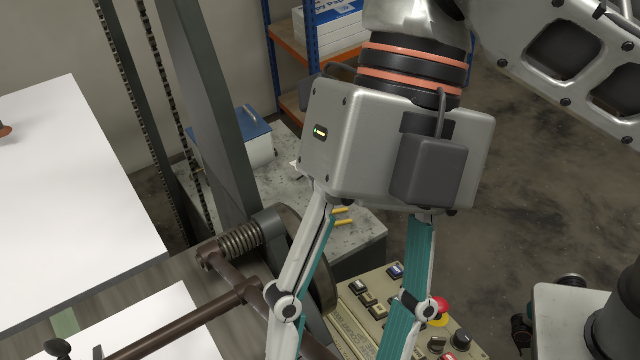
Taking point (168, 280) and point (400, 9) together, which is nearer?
point (400, 9)

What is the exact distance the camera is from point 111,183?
2.804 ft

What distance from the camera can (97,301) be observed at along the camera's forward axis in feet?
2.274

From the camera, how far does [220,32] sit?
2.509 m

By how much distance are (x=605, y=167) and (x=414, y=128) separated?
2.560 meters

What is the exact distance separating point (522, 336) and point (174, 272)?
1.265 metres

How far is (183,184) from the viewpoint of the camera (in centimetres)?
152.5

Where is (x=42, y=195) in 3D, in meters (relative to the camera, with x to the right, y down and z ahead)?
(-0.440, 0.025, 0.845)

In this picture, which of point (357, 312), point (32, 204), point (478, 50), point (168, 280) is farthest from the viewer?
point (478, 50)

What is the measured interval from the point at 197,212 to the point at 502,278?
126.4cm

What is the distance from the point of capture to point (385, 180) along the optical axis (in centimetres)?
29.2

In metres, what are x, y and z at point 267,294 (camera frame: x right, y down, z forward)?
(-0.032, 0.069, 0.324)

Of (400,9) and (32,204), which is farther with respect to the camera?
(32,204)

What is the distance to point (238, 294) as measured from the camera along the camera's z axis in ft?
1.710

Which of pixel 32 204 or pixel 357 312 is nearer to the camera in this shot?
pixel 32 204

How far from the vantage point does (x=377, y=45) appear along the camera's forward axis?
0.293 meters

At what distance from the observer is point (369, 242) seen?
134.2 cm

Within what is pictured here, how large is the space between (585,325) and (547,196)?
1.170m

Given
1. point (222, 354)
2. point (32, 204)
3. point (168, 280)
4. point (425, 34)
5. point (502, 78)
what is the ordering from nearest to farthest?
point (425, 34)
point (222, 354)
point (168, 280)
point (32, 204)
point (502, 78)

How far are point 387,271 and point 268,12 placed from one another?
6.174 feet

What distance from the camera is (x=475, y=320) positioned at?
197.6 cm

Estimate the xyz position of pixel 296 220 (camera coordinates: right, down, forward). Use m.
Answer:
(-0.033, 0.057, 0.757)

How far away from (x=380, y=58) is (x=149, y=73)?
2330mm
